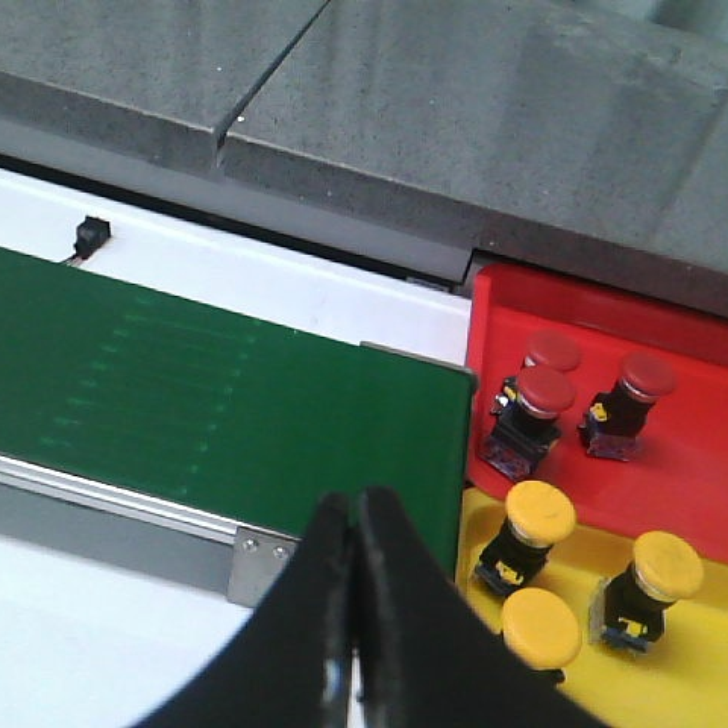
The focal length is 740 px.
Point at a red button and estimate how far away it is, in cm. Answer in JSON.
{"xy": [546, 390], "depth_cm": 46.4}
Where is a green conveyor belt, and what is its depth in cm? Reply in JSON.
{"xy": [50, 364], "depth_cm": 41.8}
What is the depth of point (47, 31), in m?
0.67
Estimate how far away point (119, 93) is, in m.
0.61
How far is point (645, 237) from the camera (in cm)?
59.1
